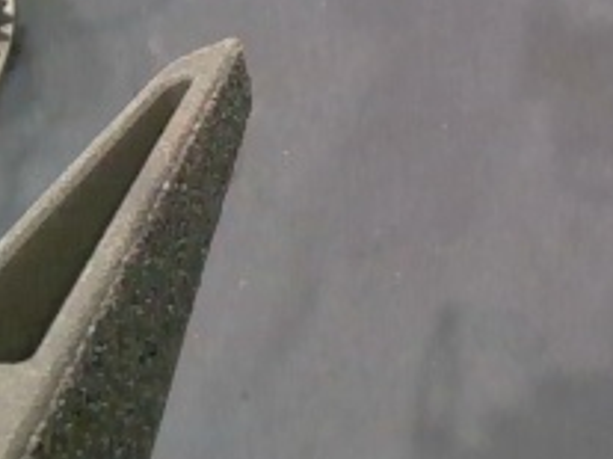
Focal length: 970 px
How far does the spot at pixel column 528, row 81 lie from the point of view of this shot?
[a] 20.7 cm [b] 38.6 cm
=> b
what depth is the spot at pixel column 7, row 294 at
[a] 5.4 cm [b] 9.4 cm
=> b
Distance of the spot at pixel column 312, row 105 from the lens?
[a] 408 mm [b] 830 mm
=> a
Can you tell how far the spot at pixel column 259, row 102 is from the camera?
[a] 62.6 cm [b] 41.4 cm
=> b
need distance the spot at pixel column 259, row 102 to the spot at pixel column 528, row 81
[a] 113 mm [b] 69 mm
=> a
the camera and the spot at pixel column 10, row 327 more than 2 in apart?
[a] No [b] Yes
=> b
